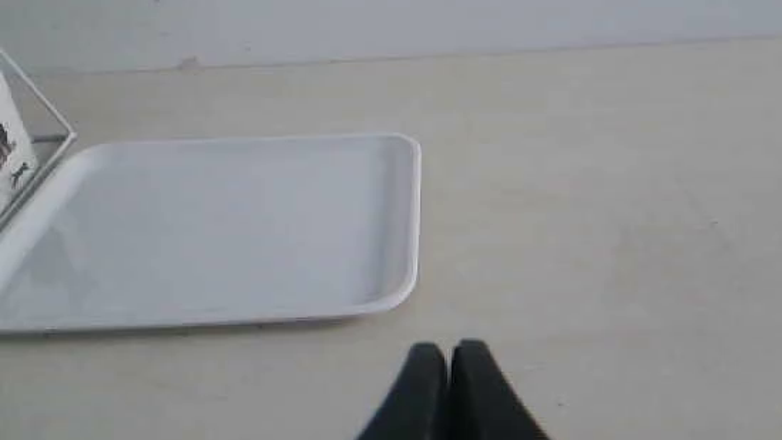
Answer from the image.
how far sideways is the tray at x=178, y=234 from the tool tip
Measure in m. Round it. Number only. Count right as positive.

-0.17

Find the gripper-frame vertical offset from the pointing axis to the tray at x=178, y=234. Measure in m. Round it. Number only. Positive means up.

-0.10

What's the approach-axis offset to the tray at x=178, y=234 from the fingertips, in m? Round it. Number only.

0.31

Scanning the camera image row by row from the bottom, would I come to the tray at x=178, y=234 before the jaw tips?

no

